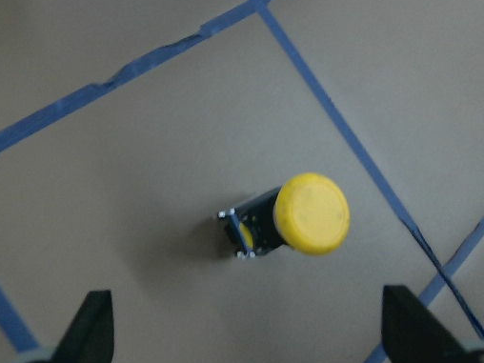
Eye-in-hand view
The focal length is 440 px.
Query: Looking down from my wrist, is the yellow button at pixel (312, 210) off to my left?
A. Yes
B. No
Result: B
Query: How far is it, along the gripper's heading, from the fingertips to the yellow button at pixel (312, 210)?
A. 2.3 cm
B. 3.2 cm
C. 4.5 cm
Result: C
